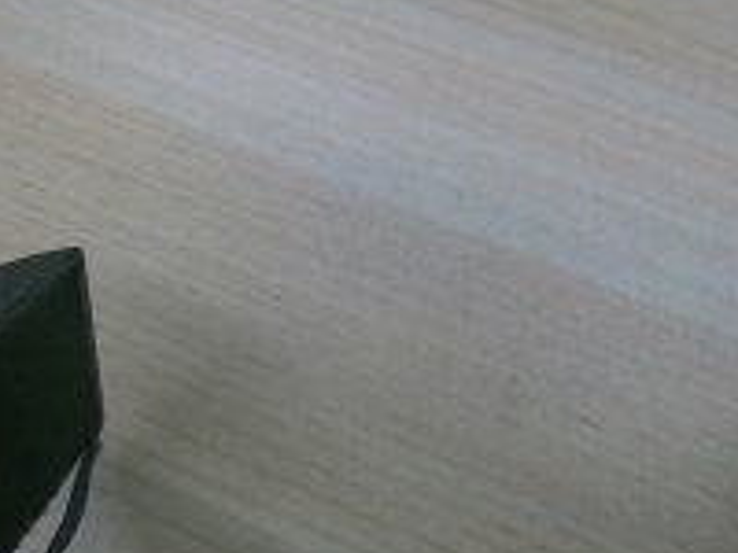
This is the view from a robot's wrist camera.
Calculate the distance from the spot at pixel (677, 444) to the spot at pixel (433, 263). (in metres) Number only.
0.039
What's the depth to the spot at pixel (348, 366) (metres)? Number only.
0.106
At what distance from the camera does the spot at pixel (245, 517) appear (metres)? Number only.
0.100
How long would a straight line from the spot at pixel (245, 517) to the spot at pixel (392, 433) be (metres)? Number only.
0.020
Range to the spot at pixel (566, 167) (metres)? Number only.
0.115
